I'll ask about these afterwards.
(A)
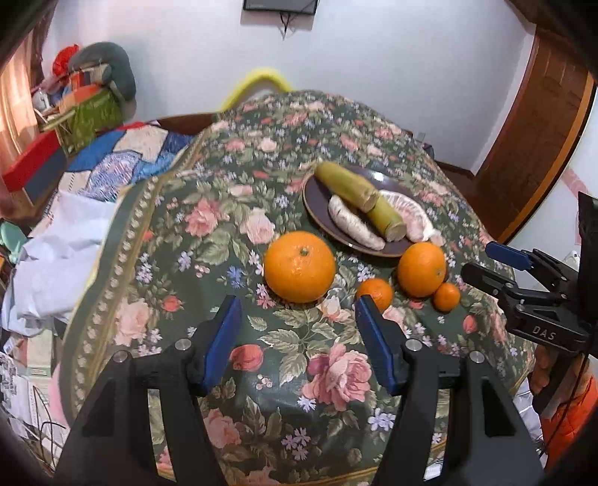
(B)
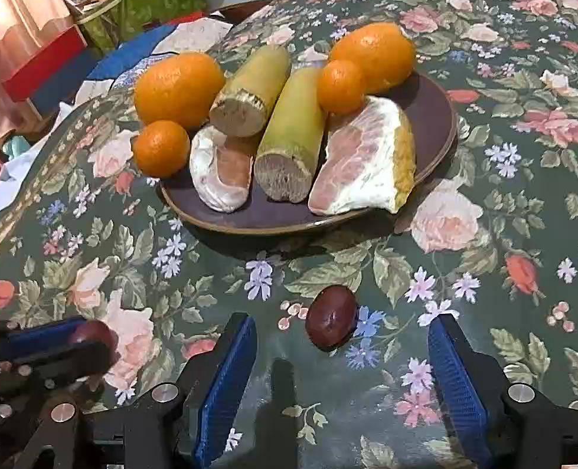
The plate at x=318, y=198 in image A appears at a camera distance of 12.4 in.
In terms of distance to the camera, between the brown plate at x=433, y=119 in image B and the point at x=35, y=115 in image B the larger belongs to the point at x=35, y=115 in image B.
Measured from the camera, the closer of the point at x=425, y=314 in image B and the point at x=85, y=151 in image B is the point at x=425, y=314 in image B.
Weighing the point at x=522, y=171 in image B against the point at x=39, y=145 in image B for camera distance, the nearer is the point at x=522, y=171 in image B.
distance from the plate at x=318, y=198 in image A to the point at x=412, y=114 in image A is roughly 65.0 in
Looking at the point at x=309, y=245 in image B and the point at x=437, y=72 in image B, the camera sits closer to the point at x=309, y=245 in image B.
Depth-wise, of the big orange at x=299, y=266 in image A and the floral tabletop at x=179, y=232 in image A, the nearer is the big orange.
